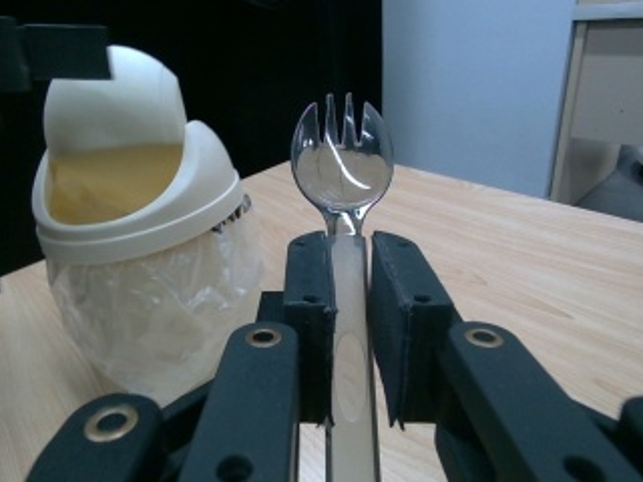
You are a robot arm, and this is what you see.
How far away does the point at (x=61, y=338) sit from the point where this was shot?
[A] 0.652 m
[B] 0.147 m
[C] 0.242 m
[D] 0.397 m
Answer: [D] 0.397 m
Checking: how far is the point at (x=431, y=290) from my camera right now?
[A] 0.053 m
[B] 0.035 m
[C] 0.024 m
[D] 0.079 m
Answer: [D] 0.079 m
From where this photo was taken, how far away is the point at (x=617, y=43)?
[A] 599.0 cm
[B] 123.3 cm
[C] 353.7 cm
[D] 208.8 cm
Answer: [B] 123.3 cm
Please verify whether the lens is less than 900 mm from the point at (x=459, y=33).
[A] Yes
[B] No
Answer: [B] No
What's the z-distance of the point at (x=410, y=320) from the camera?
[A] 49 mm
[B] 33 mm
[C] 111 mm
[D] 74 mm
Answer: [D] 74 mm
